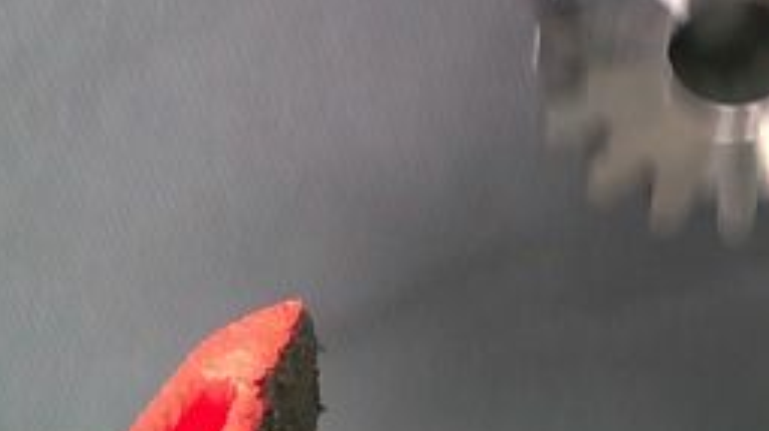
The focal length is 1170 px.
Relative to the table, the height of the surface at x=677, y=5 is 2.3 centimeters.
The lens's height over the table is 13.5 centimeters.
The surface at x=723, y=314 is 0.0 centimeters above the table.
